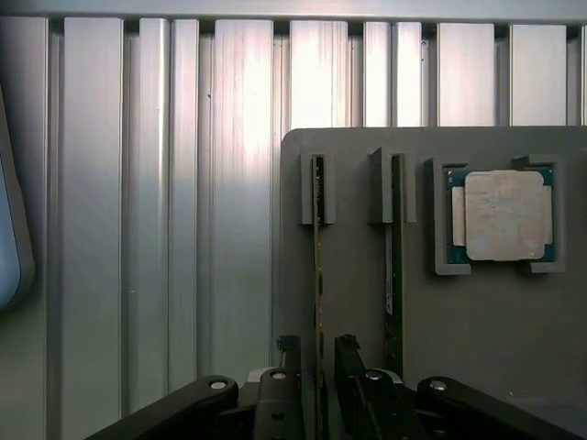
**Question:** Let me know the depth of the square silver processor.
A: 79 mm
B: 171 mm
**Answer:** B

**Question:** teleop here, will the square silver processor fit between the pads at 100 mm open?
A: No
B: Yes
**Answer:** B

